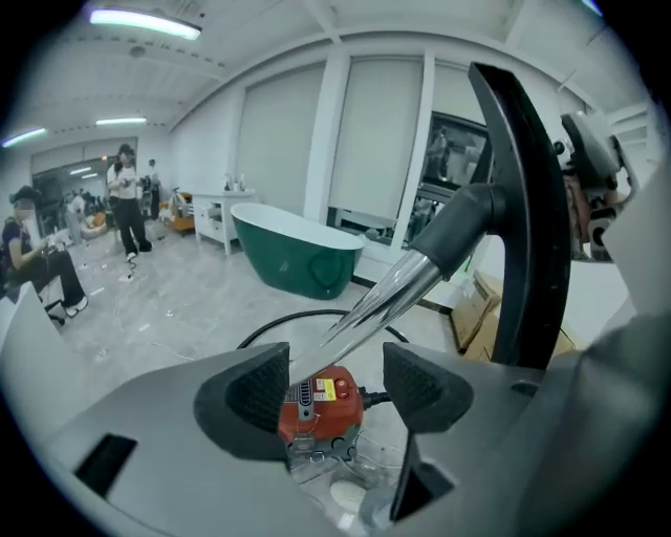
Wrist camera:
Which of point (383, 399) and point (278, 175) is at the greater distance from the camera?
That's point (278, 175).
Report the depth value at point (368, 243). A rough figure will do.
Somewhere near 1.7 m.
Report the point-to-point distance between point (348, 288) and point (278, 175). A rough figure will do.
Around 1.7 m, point to point.
